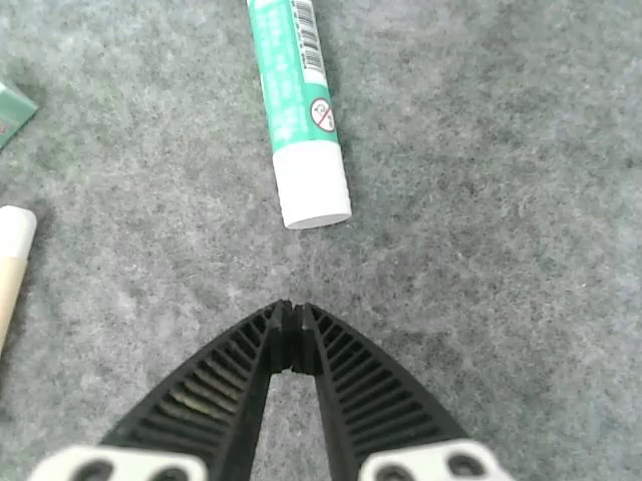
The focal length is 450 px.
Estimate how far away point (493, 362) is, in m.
0.13
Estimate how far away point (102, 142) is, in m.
0.15
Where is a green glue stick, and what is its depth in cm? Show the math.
Pixel: (298, 111)
Edges: (266, 116), (332, 105)
Size in the image = sqrt((332 - 266)^2 + (116 - 105)^2) = 67 px
Actual size: about 1.9 cm
Depth = focal length * actual size / size in the image = 450 * 1.9 / 67 = 12.8 cm
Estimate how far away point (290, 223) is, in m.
0.13
